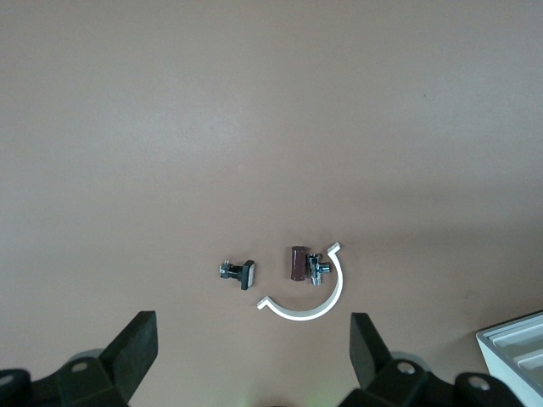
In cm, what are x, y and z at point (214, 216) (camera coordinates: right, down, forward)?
(-11.5, 1.8, 63.4)

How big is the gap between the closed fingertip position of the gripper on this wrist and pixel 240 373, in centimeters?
59.7

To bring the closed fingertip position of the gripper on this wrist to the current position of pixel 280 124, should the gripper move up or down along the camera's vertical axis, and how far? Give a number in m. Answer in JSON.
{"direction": "up", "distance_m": 0.213}

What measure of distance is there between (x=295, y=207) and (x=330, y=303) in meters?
0.197

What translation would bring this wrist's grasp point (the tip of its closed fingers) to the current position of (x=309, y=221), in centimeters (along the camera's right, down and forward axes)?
(7.7, -3.5, 45.9)

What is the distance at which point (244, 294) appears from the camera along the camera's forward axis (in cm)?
65.6

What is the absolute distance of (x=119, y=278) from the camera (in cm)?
66.7

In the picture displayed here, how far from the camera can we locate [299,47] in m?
0.572

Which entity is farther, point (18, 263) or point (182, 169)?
point (18, 263)

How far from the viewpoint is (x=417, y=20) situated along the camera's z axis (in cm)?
55.4

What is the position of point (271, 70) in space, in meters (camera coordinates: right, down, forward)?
(-0.004, -0.242, 0.582)

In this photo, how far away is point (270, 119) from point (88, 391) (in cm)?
54.6

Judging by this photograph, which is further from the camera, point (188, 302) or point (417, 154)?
point (188, 302)

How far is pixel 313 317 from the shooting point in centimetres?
63.7

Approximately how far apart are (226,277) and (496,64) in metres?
0.613

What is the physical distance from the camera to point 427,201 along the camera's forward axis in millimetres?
603

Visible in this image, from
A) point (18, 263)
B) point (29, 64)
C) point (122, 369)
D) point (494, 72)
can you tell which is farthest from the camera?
point (18, 263)

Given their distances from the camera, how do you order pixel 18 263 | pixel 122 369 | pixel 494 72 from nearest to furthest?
1. pixel 122 369
2. pixel 494 72
3. pixel 18 263

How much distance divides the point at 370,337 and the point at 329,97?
52.4cm

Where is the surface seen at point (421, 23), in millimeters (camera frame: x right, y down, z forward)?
(250, -313, 554)

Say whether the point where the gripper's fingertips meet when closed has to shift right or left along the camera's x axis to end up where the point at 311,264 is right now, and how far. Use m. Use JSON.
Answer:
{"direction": "right", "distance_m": 0.081}

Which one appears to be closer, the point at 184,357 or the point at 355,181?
the point at 355,181

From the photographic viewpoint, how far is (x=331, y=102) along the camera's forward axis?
0.585 m

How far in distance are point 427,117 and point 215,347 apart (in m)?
0.606

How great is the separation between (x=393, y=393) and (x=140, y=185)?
0.621 m

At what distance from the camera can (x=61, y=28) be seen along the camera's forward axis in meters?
0.592

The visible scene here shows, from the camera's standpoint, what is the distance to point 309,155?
23.73 inches
